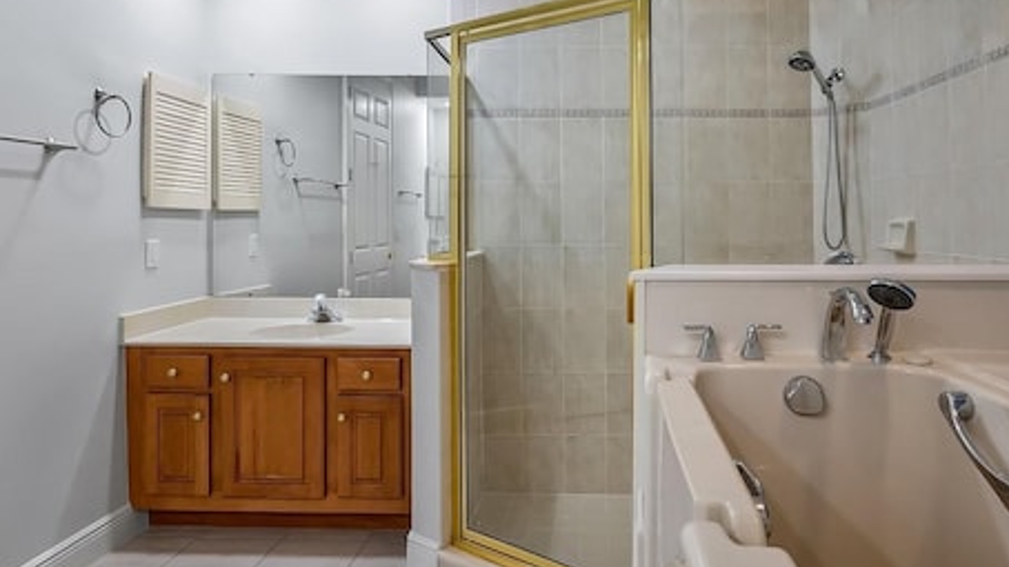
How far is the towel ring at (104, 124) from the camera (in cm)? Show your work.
Edge pixels: (113, 92), (113, 138)
Real size: about 16.4 cm
Apparent size = 138 - 92 = 46 px
Focal length: about 850 px
Depth = focal length * real size / apparent size = 850 * 16.4 / 46 = 303.0 cm
